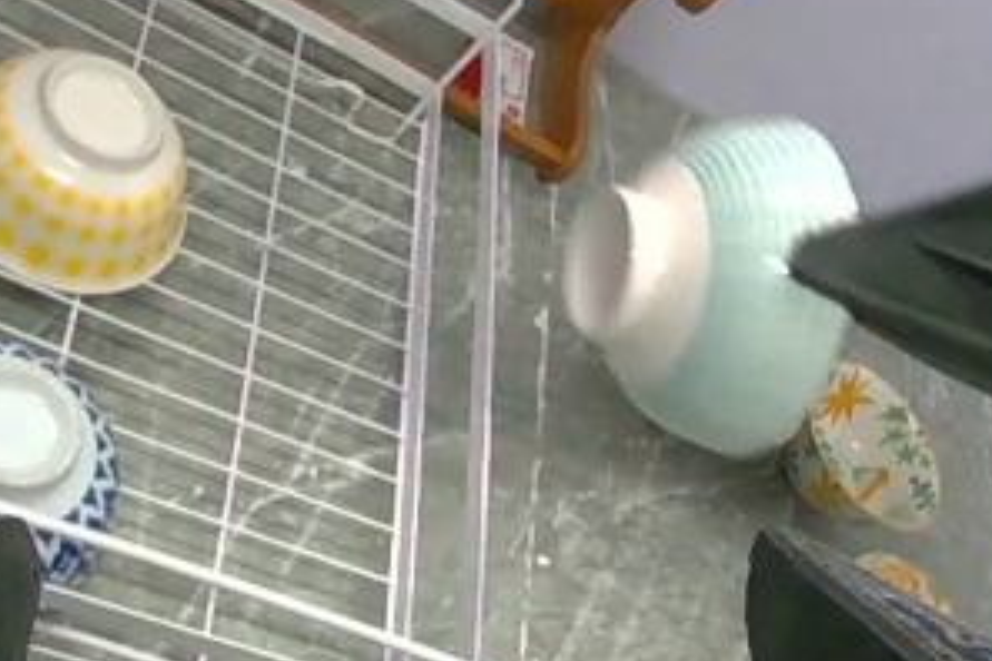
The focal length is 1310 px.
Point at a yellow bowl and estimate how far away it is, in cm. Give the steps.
Position in the image: (55, 155)
Edges: (56, 51), (56, 288)
Size in pixels = 288 − 51 = 237 px
Real size ≈ 10.1 cm
Depth = focal length × real size / size in pixels = 1310 × 10.1 / 237 = 55.8 cm
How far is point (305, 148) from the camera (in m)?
0.761
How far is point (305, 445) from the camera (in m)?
0.663
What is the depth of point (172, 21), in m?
0.745
